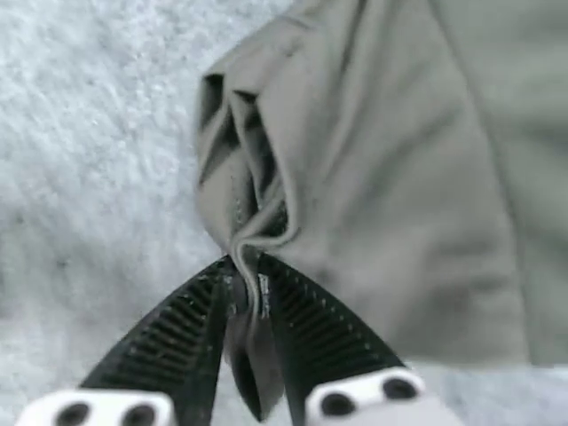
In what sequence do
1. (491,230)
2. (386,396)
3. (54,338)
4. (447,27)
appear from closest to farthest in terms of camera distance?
(386,396)
(447,27)
(491,230)
(54,338)

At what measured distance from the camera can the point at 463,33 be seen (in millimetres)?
99

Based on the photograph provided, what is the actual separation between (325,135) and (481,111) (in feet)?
0.136

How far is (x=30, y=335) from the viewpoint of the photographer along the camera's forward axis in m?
0.149

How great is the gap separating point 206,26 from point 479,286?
111mm

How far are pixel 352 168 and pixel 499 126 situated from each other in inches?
1.56

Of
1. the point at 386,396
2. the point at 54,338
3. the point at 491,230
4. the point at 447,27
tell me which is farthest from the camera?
the point at 54,338

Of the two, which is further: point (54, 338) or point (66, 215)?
point (54, 338)

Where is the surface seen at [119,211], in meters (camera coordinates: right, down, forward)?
(-0.049, 0.001, 0.125)

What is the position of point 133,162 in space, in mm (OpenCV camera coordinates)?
(-42, -13, 118)

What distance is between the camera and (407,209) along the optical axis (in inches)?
4.67

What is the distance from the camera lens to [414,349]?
137 millimetres

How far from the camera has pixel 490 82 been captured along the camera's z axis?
103 mm

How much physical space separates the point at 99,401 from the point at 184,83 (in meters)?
0.077

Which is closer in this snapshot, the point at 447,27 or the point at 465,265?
the point at 447,27

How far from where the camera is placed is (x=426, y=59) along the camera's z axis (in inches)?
3.99

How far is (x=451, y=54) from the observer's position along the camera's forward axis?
10.1cm

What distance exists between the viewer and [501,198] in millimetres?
117

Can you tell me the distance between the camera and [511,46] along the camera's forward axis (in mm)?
99

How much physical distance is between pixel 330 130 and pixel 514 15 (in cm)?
5.0

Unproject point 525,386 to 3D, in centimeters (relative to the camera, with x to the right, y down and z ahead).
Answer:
(9.7, 7.0, 15.8)

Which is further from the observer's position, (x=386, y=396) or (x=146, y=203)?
(x=146, y=203)
